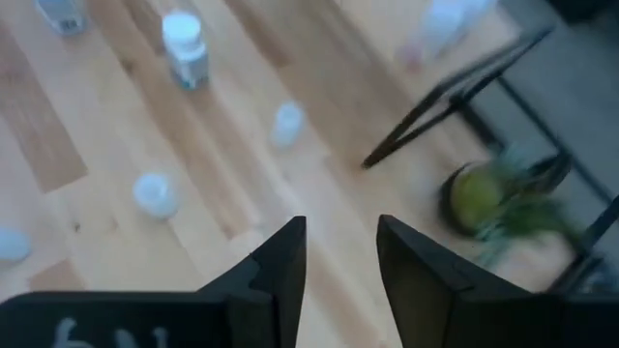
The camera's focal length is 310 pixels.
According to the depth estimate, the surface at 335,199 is 41.0 cm from the camera.
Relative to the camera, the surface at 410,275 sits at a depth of 7.7 cm.
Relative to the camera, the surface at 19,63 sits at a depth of 37.3 cm.
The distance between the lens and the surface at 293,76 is 46.3 cm.
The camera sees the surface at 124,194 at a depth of 35.0 cm.
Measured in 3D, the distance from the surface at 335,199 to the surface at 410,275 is 33.3 cm.
